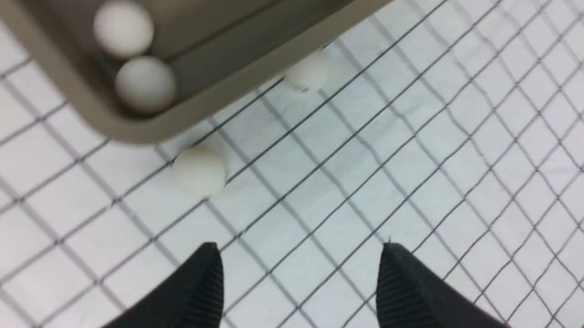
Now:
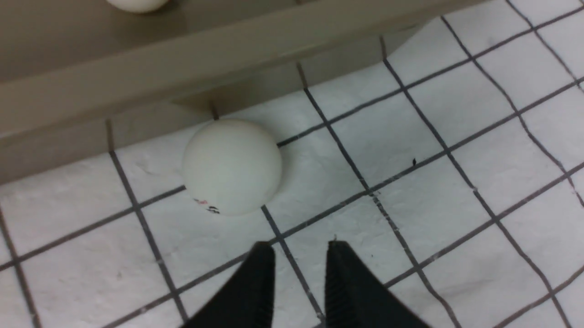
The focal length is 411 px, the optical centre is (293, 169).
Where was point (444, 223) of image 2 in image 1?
[364, 105]
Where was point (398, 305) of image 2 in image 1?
on the gripper
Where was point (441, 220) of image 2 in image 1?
[363, 104]
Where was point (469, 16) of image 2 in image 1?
out of view
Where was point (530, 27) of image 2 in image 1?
out of view
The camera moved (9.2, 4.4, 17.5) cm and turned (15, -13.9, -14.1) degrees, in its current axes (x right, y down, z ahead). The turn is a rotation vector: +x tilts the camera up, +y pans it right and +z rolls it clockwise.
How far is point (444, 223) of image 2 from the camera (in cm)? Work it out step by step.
Same point in image 1: (364, 105)
Lens distortion: small
Without the rotation = (364, 105) rotated by (-15, 13.9, 14.1) degrees = (474, 246)
Shift in x = 474 - 444 = 30 px
Pixels from centre = 474 - 293 = 181 px
Depth = (focal length * move right - pixels from centre * move ahead) / shift = (411 * 9.2 - 181 * 17.5) / 30 = (3781.2 - 3167.5) / 30 = 613.7 / 30 = 20.5 cm
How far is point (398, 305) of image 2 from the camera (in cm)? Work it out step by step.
Same point in image 1: it moves with the camera, so can't triangulate
Depth by eye ~ 8.3 cm
